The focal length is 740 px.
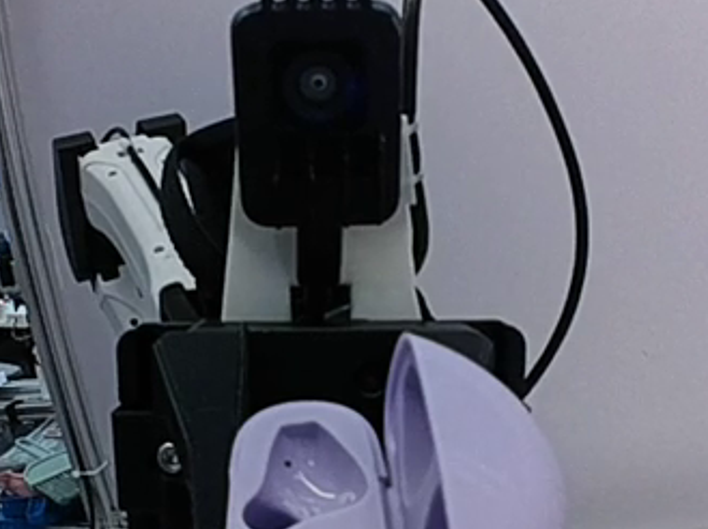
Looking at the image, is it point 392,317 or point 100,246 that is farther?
point 100,246

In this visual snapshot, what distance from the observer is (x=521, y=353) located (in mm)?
185

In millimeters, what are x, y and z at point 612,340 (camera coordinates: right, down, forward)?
(236, 68, 647)

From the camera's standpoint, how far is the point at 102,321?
0.733 metres

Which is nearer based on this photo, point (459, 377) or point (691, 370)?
point (459, 377)

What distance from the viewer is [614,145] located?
610 mm

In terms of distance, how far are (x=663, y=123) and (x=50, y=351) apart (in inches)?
25.24

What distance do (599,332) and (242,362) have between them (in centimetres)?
55.6

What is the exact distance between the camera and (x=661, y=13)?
1.891ft

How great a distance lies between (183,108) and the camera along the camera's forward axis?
0.667 meters

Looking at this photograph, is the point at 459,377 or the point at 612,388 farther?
the point at 612,388

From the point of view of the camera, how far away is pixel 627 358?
0.649m

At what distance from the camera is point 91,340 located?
739 mm

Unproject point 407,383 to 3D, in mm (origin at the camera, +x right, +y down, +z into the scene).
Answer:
(7, 14, 89)

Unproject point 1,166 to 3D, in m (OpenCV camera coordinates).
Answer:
(-0.358, -0.103, 0.693)

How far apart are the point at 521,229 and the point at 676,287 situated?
0.501ft

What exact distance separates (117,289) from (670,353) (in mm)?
483

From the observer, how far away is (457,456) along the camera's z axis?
0.078 m

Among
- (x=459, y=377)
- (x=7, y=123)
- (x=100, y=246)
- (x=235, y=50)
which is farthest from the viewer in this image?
(x=7, y=123)

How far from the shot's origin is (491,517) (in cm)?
7.5

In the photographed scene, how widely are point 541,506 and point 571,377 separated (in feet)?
2.020

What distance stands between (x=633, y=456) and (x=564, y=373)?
11.3 cm

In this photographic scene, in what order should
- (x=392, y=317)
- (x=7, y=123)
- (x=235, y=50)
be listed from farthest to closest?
1. (x=7, y=123)
2. (x=392, y=317)
3. (x=235, y=50)
